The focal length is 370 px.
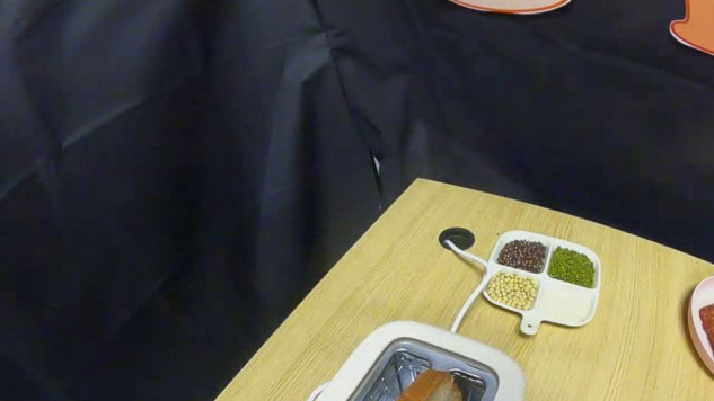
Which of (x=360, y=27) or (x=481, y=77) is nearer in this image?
(x=481, y=77)

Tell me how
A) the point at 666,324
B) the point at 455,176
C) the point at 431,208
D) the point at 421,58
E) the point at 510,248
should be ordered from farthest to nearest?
the point at 455,176 → the point at 421,58 → the point at 431,208 → the point at 510,248 → the point at 666,324

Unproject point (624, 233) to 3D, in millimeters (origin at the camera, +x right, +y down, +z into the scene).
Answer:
(437, 31, 498)

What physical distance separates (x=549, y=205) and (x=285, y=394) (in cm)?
65.8

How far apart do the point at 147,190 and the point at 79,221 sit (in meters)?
0.147

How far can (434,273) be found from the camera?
501 millimetres

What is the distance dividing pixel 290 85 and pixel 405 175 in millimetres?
395

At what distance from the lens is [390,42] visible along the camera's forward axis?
765 millimetres

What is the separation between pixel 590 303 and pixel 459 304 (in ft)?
0.569

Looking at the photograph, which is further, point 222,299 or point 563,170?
point 222,299

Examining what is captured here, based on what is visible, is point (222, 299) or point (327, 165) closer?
point (222, 299)

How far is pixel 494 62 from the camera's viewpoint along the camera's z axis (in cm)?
63.8

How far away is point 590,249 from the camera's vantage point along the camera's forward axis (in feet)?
1.500

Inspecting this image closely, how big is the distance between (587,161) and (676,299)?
13.30 inches

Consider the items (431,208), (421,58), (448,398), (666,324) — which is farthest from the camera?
(421,58)

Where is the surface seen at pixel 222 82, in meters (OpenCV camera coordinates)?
(-0.277, -0.302, 0.716)

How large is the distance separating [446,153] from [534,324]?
0.588 m

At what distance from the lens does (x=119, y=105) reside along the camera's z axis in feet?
1.786

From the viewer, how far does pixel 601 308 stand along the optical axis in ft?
1.256

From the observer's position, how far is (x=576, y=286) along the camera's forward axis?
0.407 meters

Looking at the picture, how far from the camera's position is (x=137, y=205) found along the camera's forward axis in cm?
61.4

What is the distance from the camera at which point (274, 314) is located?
898 millimetres

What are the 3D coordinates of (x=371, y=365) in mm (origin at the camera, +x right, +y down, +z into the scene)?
(9, 125, 222)
